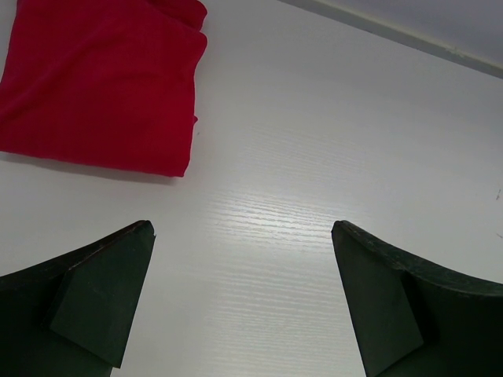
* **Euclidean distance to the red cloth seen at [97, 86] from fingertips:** 17 centimeters
